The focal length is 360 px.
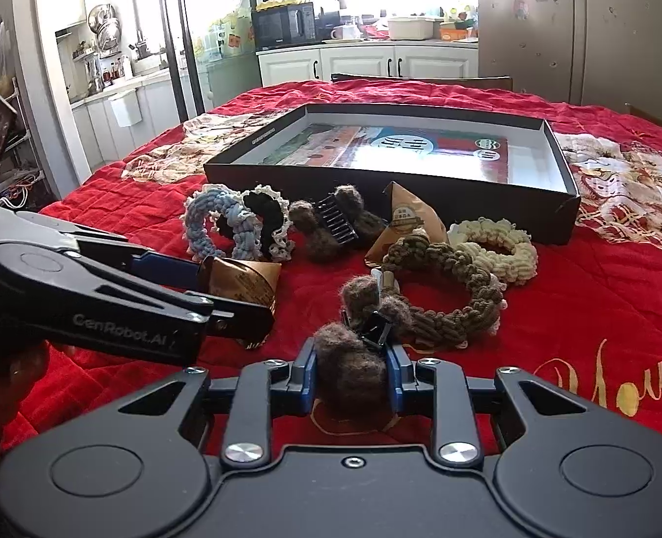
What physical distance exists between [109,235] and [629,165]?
53.5 cm

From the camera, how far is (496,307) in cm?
16.8

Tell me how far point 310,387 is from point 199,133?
1.926 ft

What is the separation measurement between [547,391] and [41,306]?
146 mm

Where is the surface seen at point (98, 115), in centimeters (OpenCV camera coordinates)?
(-229.0, -146.3, 280.5)

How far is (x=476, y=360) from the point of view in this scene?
0.547ft

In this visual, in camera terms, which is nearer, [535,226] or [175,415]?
[175,415]

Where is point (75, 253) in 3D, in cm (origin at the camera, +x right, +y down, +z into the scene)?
(-12.0, -0.6, 14.1)

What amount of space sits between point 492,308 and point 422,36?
199.7 centimetres

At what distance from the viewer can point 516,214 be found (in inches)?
9.15

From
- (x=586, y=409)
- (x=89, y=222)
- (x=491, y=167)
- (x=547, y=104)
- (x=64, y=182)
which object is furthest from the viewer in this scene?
(x=64, y=182)

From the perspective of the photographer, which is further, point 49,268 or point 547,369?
point 547,369

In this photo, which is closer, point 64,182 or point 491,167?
point 491,167

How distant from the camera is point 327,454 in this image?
0.191ft

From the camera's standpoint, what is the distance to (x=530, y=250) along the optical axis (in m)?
0.21

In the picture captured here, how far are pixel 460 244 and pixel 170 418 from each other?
18.9 cm

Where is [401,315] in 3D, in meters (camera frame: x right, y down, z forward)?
(0.026, 0.017, 0.136)

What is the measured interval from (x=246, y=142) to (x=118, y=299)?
1.001 feet

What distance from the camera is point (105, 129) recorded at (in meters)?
2.86

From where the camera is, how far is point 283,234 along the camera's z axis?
0.755ft

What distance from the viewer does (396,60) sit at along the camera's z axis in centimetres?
168.8

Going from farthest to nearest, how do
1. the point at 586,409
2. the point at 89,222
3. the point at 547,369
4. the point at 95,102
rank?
the point at 95,102 → the point at 89,222 → the point at 547,369 → the point at 586,409

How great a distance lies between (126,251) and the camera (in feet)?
0.63
